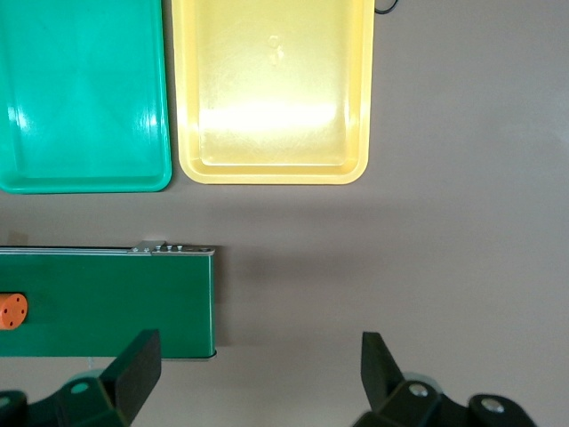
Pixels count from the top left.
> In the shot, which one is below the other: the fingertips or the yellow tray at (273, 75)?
the fingertips
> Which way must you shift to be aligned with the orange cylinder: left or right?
left
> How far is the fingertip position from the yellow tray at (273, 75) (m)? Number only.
0.415
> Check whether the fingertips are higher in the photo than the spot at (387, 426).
yes
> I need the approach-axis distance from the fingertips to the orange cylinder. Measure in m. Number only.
0.276
